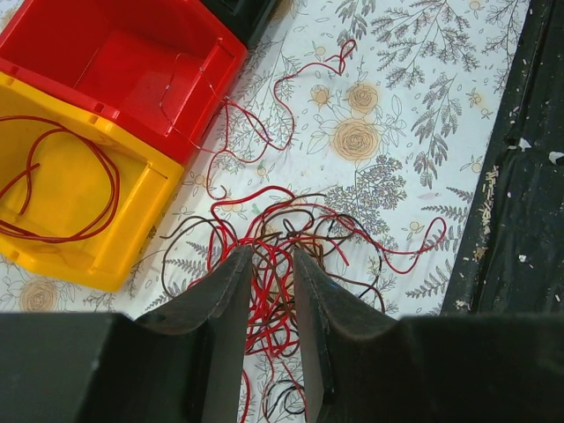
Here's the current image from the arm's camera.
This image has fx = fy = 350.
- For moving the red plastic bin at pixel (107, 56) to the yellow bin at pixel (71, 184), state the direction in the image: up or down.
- down
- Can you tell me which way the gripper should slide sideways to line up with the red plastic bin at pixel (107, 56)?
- left
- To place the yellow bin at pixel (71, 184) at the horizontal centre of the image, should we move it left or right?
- right
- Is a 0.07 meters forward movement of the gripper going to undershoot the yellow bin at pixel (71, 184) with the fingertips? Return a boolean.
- true
